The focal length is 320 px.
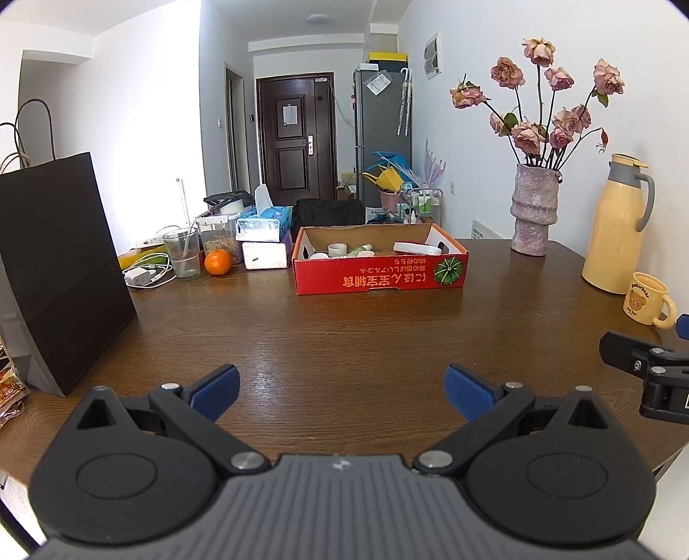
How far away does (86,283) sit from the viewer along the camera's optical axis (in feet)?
1.317

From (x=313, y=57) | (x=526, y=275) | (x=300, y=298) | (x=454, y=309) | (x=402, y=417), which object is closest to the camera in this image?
(x=402, y=417)

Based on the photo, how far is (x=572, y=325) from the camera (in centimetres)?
45.9

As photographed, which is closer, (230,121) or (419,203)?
(419,203)

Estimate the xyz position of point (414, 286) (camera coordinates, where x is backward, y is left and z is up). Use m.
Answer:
(-0.600, -0.134, 0.001)

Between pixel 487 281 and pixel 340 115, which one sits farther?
pixel 340 115

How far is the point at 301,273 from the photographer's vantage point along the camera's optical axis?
573mm

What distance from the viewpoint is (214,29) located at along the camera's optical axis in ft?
7.651

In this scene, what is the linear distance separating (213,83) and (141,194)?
1.342 meters

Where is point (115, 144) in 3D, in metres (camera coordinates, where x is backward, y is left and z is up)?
(-2.382, 2.273, 1.421)

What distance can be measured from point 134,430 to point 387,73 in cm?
344.2

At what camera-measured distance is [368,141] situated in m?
3.027

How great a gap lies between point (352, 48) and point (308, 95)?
1.007 m

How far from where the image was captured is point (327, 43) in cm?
367.7

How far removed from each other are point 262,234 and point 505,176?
1223 mm

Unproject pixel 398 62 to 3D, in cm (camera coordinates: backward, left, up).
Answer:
(-270.7, -56.9, 232.8)

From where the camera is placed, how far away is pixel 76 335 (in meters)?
0.364

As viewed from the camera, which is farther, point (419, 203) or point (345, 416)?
point (419, 203)

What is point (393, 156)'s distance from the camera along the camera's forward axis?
2.748 meters

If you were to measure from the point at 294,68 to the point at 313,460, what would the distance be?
17.071ft

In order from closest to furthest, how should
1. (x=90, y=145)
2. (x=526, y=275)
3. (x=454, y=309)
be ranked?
(x=454, y=309)
(x=526, y=275)
(x=90, y=145)

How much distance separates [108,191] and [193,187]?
1.053m

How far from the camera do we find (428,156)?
251.3cm
